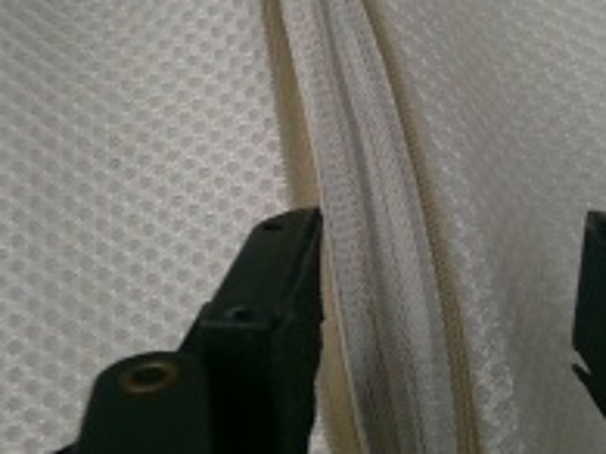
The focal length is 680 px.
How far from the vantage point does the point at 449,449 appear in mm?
119

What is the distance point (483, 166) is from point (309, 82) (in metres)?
0.040

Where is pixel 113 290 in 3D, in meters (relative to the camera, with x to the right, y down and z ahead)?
(-0.036, 0.012, 0.137)

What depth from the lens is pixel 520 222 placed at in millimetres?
131

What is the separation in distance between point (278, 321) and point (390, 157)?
6.9 centimetres

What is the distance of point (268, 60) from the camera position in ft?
0.478

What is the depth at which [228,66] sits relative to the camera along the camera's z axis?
0.481 ft

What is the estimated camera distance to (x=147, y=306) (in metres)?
0.135

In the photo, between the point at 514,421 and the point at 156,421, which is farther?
the point at 514,421

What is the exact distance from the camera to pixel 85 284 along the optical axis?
13.8 centimetres

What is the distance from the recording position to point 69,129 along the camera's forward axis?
0.491ft

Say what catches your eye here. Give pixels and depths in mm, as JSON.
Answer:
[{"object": "open zipper", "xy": [349, 197], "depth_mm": 134}]

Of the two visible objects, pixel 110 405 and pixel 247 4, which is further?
pixel 247 4

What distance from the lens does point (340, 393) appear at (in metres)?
0.120

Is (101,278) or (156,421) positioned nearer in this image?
(156,421)

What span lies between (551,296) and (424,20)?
2.60 inches

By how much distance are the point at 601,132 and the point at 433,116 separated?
36 millimetres

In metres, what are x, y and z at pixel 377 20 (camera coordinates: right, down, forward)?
(0.016, -0.045, 0.145)
